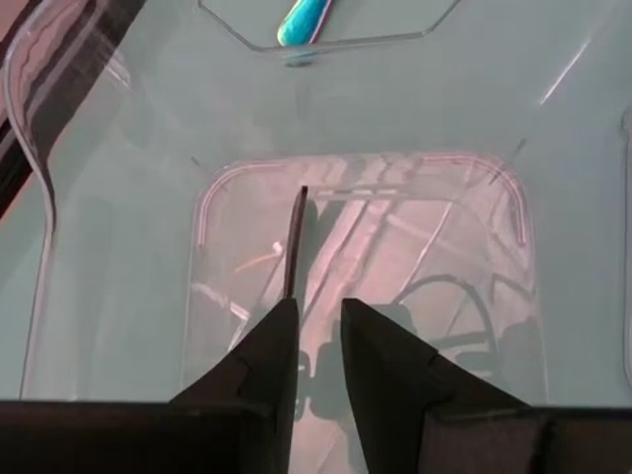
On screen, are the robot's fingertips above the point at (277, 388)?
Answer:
Yes.
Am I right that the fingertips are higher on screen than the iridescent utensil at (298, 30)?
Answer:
No.
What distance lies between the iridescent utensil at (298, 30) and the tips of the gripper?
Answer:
The fingertips are 6 inches from the iridescent utensil at (298, 30).
